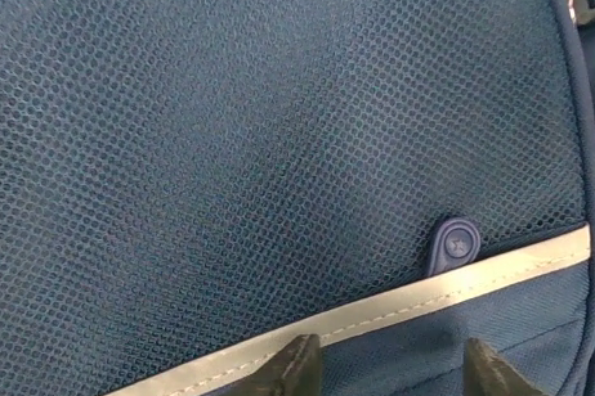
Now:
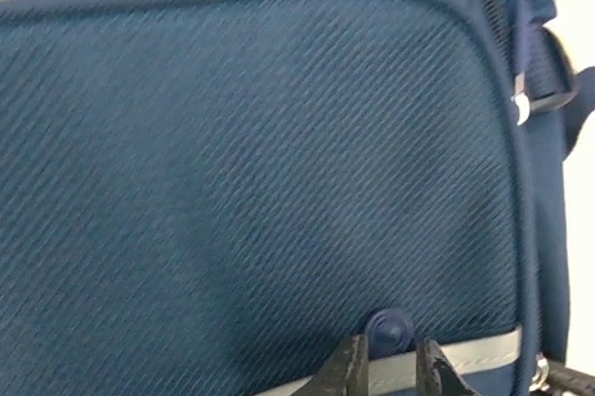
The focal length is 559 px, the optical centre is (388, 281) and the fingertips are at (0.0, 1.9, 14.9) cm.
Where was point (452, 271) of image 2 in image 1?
[517, 175]
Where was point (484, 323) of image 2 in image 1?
[554, 222]
